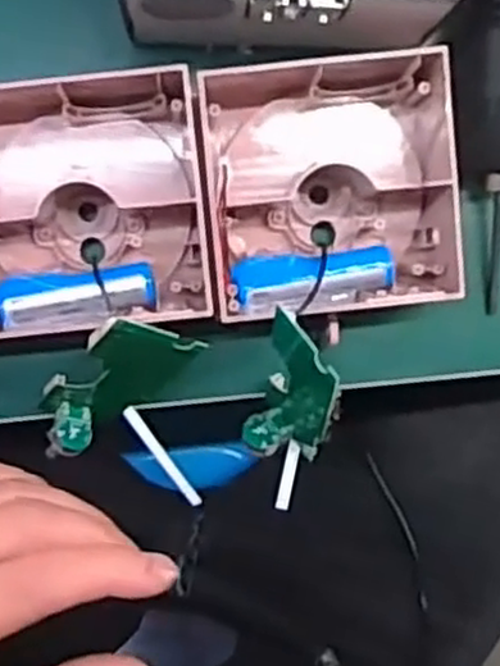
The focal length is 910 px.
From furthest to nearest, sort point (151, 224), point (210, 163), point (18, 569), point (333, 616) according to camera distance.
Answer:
point (333, 616) → point (151, 224) → point (210, 163) → point (18, 569)

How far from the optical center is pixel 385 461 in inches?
22.39

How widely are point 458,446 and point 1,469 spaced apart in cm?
32.9

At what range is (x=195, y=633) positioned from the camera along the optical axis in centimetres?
47.3

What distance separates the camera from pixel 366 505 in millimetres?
568

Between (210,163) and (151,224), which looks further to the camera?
(151,224)

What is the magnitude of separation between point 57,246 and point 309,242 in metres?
0.112

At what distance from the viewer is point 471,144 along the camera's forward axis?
401mm

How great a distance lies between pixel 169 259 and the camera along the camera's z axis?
40.5cm

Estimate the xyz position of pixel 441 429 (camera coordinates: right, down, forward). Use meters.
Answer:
(0.118, 0.060, 0.565)

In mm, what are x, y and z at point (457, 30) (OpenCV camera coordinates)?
(85, -125, 390)

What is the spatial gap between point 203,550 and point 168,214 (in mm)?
240

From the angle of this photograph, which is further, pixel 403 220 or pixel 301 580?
pixel 301 580

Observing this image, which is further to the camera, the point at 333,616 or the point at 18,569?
the point at 333,616

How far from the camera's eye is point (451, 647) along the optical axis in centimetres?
57.1

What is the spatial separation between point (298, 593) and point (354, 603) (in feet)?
0.115

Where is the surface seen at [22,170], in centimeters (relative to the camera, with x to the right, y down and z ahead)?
(-9.9, -7.0, 39.6)

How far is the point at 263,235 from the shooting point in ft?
1.331

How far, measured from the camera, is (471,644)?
58.3 centimetres

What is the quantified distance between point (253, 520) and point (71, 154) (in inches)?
10.63

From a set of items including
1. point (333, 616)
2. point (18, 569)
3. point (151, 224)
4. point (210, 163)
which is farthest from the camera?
point (333, 616)

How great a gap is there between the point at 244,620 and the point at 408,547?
0.111m

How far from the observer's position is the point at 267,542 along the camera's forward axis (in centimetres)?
56.5
